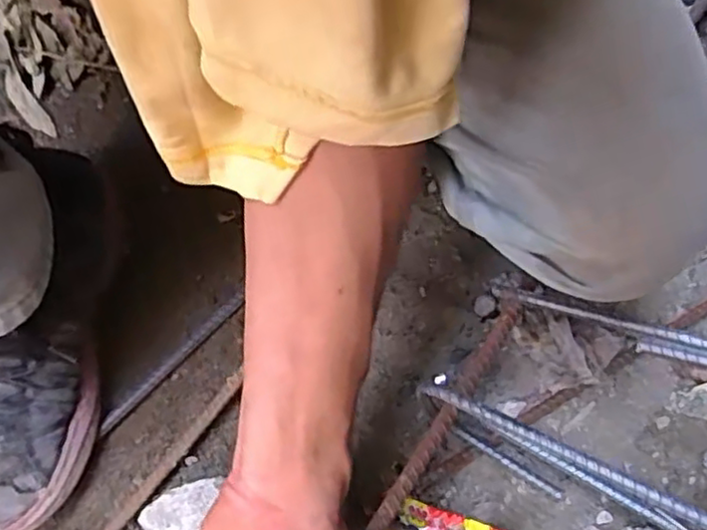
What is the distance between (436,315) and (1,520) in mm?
332

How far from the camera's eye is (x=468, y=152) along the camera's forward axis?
0.352 meters

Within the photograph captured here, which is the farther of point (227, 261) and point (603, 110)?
point (227, 261)

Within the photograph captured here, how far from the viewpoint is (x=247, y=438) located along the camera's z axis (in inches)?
13.43

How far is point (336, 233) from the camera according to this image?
323 millimetres

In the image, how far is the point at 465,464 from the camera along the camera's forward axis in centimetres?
46.4

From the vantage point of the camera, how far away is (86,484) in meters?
0.487

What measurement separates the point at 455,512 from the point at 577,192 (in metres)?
0.239

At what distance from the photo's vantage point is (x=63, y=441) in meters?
0.467

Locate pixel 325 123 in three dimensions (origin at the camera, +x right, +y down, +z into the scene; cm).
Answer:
(-0.9, -4.8, 24.8)

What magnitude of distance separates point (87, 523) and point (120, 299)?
172mm

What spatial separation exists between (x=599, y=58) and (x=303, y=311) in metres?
0.187

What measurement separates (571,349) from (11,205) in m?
0.365

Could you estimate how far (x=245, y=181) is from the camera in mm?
333

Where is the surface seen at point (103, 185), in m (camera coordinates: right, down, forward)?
(-0.197, -0.059, 0.571)

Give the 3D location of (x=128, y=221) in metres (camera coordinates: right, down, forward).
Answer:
(-0.178, -0.031, 0.570)

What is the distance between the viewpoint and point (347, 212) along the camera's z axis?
12.69 inches

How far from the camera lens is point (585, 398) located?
47.6cm

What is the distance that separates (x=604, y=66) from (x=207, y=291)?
0.347 metres
